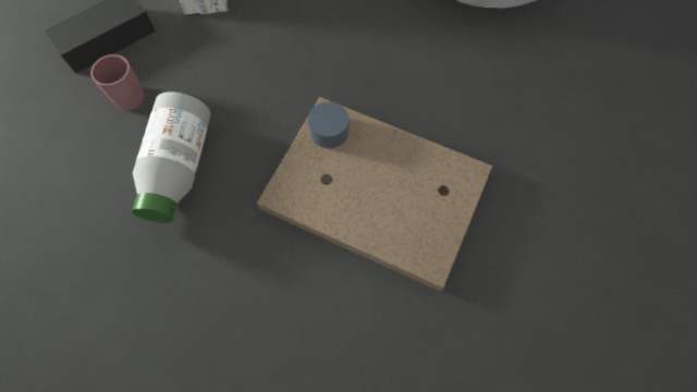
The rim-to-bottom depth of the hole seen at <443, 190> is 1 cm.
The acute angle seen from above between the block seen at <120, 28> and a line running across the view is 37°.
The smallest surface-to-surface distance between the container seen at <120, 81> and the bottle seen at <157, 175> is 3 cm.
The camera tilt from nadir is 24°.
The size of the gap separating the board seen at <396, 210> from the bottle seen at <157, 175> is 5 cm.
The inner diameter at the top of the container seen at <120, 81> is 3 cm.
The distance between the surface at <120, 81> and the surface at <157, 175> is 10 cm.
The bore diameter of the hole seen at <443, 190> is 1 cm.
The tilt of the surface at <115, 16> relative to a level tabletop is 0°.
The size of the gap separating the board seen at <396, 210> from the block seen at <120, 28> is 18 cm.
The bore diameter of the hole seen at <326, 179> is 1 cm.
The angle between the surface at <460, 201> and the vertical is 90°.
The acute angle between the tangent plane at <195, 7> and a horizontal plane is 90°.
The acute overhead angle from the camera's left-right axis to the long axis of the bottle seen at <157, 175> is 84°.
